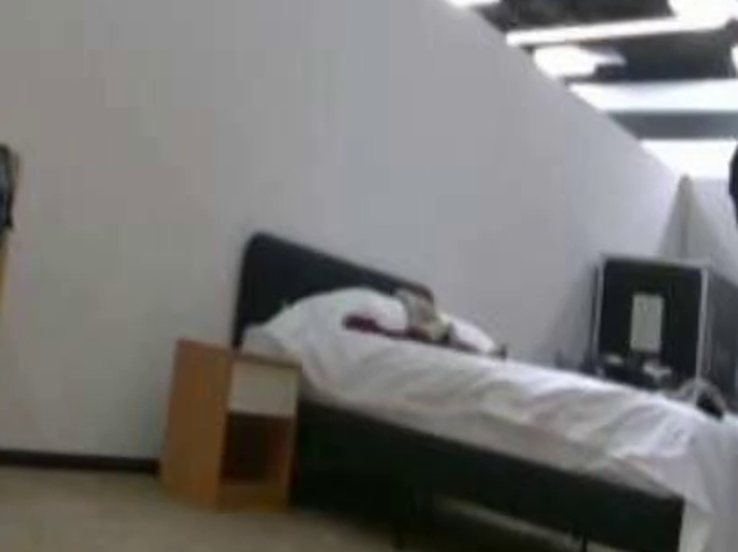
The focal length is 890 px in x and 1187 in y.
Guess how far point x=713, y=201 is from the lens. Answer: 759 cm.
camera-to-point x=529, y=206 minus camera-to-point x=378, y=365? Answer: 232 cm.
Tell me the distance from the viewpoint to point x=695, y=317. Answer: 619 cm.
